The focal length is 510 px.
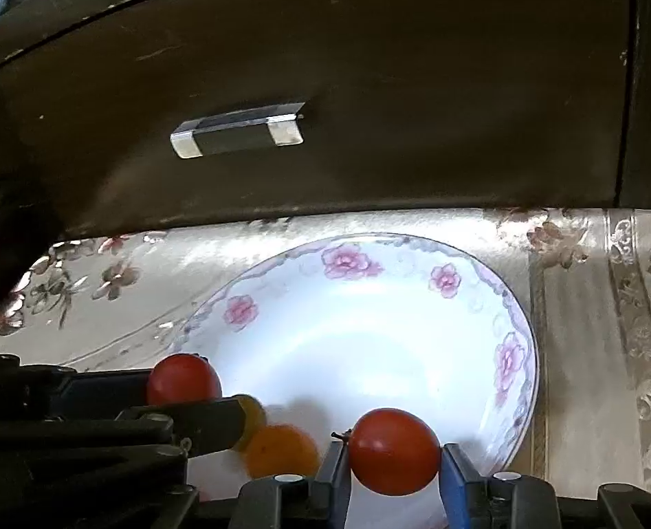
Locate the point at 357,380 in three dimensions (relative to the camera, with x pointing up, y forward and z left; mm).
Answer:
(-54, 235, -15)

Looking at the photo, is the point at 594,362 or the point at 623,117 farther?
the point at 623,117

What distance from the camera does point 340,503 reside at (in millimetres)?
103

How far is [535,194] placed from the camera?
0.912 ft

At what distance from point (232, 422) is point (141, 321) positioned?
183 millimetres

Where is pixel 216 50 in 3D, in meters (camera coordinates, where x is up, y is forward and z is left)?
(0.127, 0.279, 0.067)

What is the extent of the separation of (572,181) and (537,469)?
16.7 cm

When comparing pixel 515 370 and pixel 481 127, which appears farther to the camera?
pixel 481 127

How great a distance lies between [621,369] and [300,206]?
22.0 centimetres

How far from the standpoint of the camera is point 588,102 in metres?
0.233

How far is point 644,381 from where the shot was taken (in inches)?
7.56

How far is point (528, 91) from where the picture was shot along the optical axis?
242 millimetres

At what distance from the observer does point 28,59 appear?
0.315 metres

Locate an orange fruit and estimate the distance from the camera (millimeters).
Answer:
(283,450), 191 millimeters

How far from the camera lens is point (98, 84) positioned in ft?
1.038

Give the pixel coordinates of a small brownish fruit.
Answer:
(254, 413)

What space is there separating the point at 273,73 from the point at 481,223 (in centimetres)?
15.0

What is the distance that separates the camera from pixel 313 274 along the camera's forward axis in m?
0.280

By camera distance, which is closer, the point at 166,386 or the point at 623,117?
the point at 166,386
